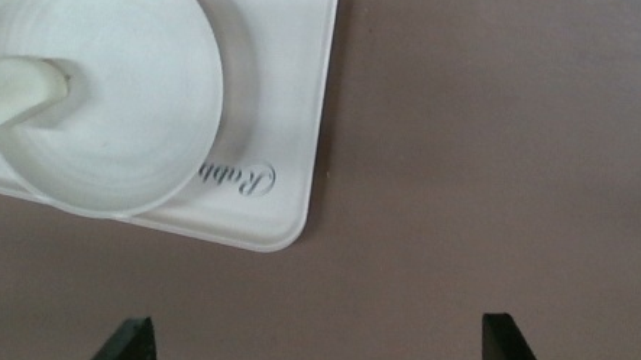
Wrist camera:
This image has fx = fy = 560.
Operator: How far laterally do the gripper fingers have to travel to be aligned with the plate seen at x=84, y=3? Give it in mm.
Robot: 185 mm left.
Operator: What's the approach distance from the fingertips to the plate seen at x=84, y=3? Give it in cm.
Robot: 25.8 cm.
